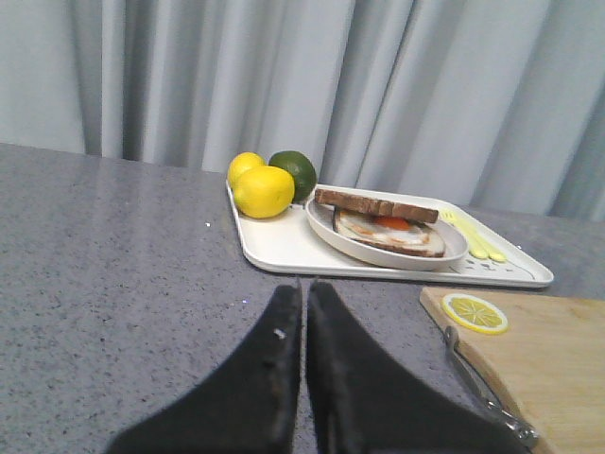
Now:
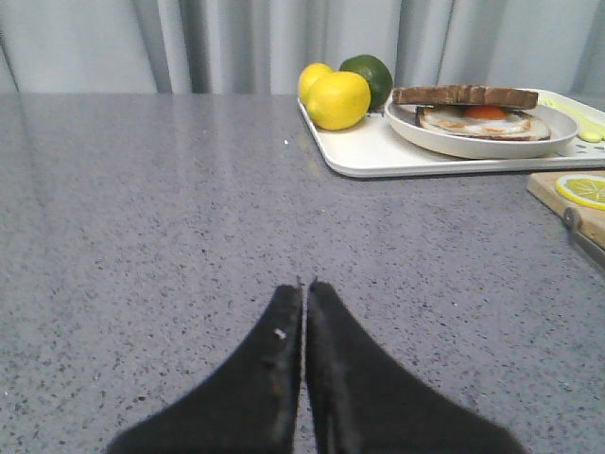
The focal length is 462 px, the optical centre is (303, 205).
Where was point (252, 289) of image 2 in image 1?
[146, 389]
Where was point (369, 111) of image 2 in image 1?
[292, 202]
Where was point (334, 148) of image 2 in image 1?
[253, 239]
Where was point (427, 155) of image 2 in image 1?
[338, 256]
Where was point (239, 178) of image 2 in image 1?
[154, 260]
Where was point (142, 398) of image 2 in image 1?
out of view
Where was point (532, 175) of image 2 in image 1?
[424, 288]
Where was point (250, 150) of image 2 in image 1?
[171, 230]
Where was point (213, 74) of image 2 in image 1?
[146, 143]
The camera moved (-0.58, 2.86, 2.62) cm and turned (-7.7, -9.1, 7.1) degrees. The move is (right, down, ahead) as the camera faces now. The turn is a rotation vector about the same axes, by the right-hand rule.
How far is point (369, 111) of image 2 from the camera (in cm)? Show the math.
In image 1: (292, 202)
Lens distortion: small
Without the rotation = (292, 202) rotated by (7.7, 9.1, -7.1) degrees = (362, 136)
Shift in y = 136 - 111 = 25 px
Pixels from centre = 136 - 205 = -69 px
Depth = (focal length × move down - pixels from centre × move ahead) / shift = (462 × 2.86 - (-69) × 2.62) / 25 = (1321.32 - (-180.78)) / 25 = 1502.1 / 25 = 60.1 cm
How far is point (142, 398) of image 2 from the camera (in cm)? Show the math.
In image 1: out of view, so can't triangulate
Depth ≈ 21.0 cm
